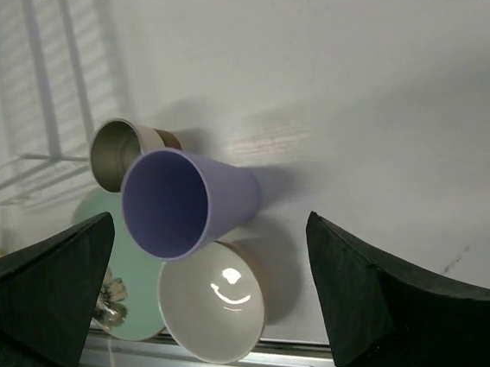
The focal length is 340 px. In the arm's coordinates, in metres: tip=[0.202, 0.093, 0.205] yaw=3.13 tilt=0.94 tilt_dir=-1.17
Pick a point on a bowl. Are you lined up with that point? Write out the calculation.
Bowl: at (210, 292)
Spot straight below the gripper: (317, 192)
Gap right in the picture ≈ -0.116 m
Gap up in the picture ≈ -0.117 m
Picture right, in the arm's axes = (cos(yaw), sin(yaw)) = (cos(3.13), sin(3.13)) = (-1.000, 0.012)
Picture up, in the arm's axes = (-sin(yaw), cos(yaw)) = (-0.012, -1.000)
Move = gap right * picture right + gap up * picture up = -0.116 * (-1.000, 0.012) + (-0.117) * (-0.012, -1.000) = (0.117, 0.116) m
Goal = tip + move = (0.202, 0.093) + (0.117, 0.116) = (0.319, 0.209) m
Distance to move = sqrt(0.117^2 + 0.116^2) = 0.165 m
Lined up (within 0.02 m)? 0.165 >= 0.02, so no
